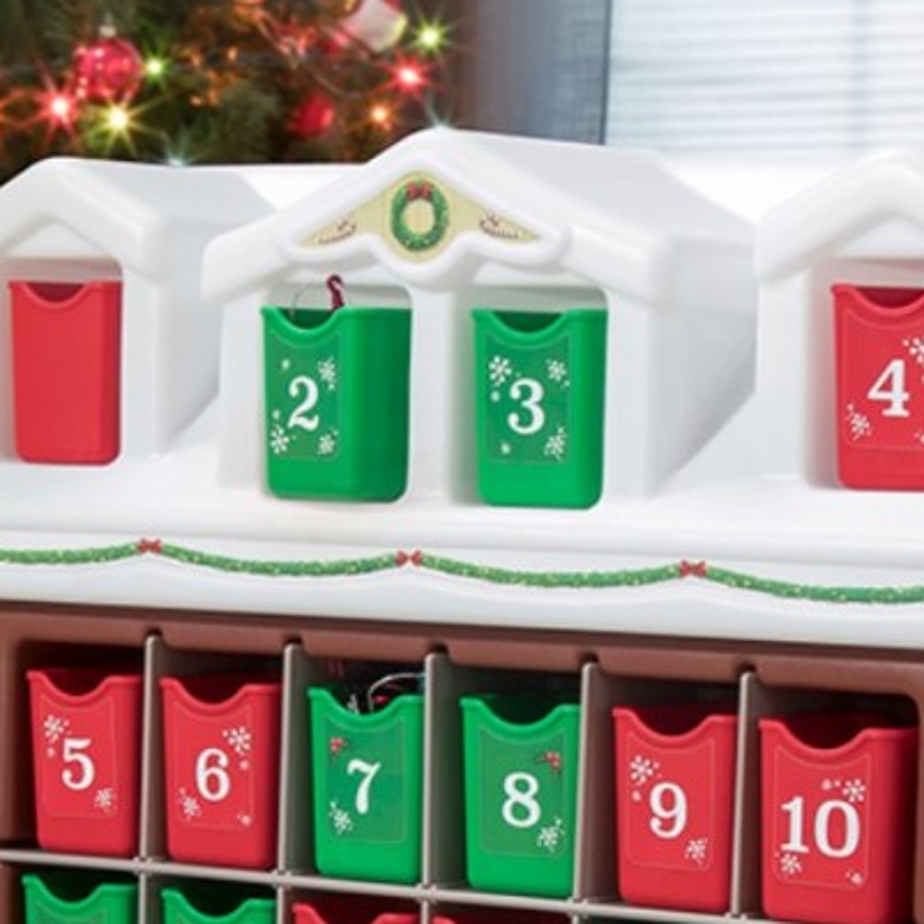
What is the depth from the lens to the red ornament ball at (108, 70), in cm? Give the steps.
Edge pixels: (70, 72), (146, 71)
Real size parallel to the image plane ~ 6.4 cm
Size in the image = sqrt((146 - 70)**2 + (72 - 71)**2) = 76 px
Focal length ~ 3400 px
Distance from the camera = focal length * real size / size in the image = 3400 * 6.4 / 76 = 286.3 cm
